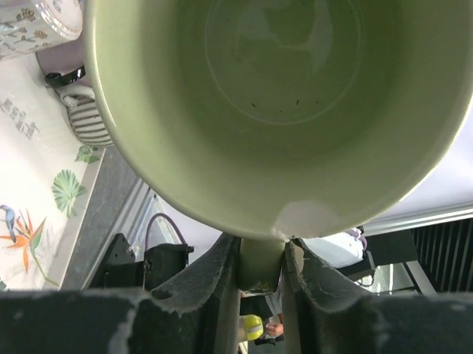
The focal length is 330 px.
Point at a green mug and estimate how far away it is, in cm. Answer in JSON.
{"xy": [284, 104], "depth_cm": 13.6}
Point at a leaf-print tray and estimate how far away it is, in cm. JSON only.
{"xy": [17, 169], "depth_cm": 39.9}
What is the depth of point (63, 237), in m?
0.457
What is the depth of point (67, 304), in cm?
3.3
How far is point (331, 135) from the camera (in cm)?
12.5
